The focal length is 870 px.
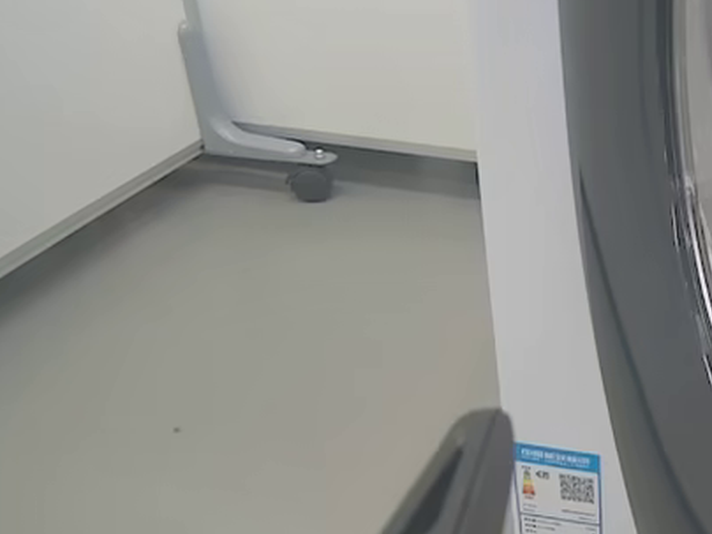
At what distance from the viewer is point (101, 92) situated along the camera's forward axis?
3.676 ft

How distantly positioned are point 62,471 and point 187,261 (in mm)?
357

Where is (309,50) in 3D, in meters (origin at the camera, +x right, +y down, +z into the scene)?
(-0.051, -0.266, 1.162)

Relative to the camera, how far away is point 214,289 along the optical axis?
1072 mm

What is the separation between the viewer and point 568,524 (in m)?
0.58

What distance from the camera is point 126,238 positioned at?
47.82 inches

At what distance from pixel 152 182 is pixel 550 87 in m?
0.86

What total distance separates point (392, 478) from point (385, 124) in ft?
1.80

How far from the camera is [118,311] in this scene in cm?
106.1

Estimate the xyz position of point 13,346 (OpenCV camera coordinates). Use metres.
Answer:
(-0.327, 0.083, 1.024)

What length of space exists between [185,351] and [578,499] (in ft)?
1.66

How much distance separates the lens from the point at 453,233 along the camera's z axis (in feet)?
3.67

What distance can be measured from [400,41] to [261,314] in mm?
365

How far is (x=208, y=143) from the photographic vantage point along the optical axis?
1.30 metres

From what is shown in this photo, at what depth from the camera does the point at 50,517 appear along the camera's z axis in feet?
2.57

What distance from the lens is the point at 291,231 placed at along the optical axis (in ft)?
3.86

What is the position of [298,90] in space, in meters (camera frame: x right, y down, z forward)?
(-0.066, -0.222, 1.202)
